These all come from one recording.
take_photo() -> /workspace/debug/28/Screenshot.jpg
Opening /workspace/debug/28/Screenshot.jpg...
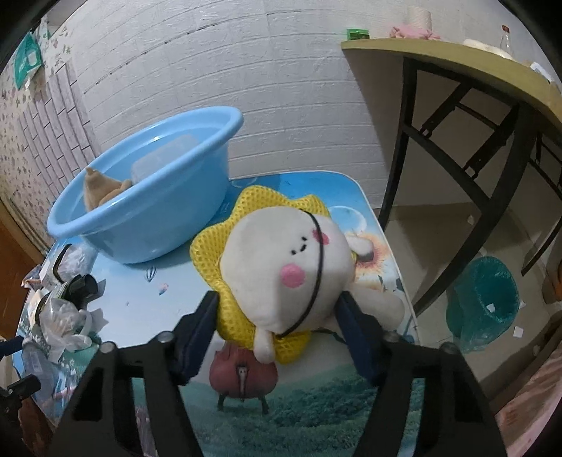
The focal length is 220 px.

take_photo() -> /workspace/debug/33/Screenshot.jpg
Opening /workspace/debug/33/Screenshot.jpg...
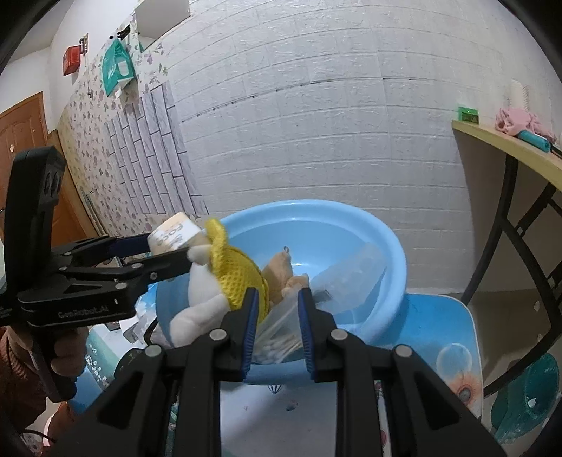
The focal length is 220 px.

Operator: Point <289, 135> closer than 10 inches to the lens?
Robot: no
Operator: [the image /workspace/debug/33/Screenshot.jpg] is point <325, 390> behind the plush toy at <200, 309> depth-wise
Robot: yes
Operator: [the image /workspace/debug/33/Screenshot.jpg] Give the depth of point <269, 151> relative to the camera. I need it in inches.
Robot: approx. 24.9 inches
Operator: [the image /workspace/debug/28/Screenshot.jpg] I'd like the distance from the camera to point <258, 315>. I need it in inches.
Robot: approx. 4.0 inches
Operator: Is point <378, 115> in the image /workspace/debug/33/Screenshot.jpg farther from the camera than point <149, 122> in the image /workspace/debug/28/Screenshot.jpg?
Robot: no
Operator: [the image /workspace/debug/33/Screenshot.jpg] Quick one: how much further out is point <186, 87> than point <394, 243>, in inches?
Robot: approx. 15.0 inches
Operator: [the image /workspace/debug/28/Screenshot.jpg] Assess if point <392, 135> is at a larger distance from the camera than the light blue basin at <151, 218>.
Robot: yes
